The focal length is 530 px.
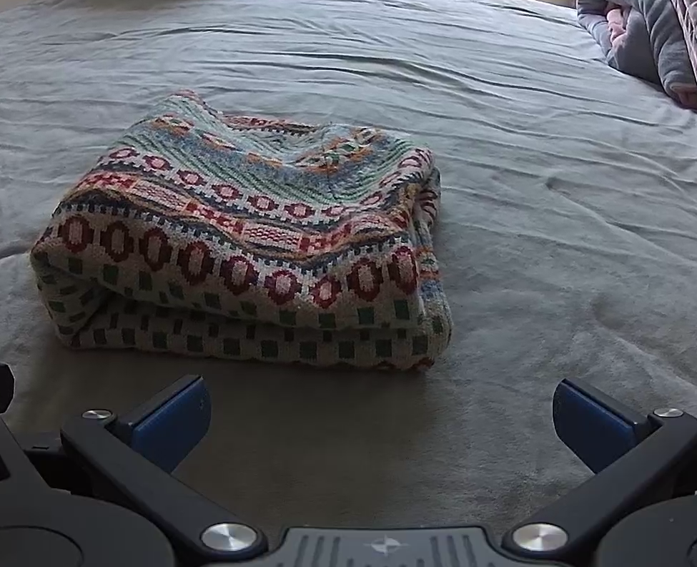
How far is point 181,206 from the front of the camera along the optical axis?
267 mm

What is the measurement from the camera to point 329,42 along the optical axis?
754 millimetres

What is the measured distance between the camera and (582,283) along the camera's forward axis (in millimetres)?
344

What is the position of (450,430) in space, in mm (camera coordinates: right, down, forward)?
(49, 72, 249)

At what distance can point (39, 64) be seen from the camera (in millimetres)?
652

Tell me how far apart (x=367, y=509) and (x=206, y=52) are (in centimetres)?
67.5

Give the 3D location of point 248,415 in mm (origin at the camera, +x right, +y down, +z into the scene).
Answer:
(-49, 64, 251)

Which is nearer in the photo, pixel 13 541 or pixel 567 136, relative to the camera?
pixel 13 541

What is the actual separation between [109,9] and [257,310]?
1.01 m

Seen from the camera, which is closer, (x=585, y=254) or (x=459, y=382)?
(x=459, y=382)

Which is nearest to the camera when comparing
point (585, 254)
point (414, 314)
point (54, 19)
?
point (414, 314)

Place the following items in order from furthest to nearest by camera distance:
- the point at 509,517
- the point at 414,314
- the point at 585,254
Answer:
the point at 585,254, the point at 414,314, the point at 509,517

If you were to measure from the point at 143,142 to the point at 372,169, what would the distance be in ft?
0.52

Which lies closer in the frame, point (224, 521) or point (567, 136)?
point (224, 521)

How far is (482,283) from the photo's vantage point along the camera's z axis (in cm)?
33.8

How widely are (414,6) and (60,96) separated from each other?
81.2 cm

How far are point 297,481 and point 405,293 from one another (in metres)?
0.10

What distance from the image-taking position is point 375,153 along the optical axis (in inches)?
15.01

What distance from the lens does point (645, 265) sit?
14.36 inches

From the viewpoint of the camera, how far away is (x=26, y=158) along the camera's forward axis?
44.1 centimetres

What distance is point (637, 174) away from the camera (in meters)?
0.49

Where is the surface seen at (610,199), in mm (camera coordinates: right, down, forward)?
(242, -77, 447)

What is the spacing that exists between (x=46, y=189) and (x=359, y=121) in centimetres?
31.0
